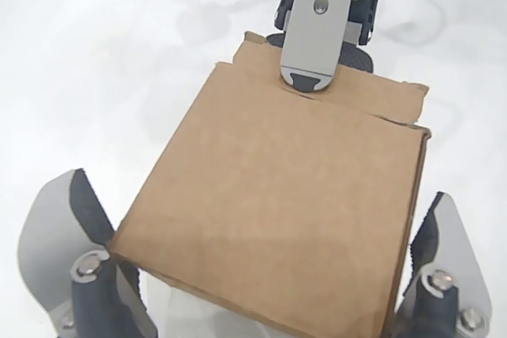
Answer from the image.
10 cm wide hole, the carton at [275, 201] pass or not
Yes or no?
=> yes
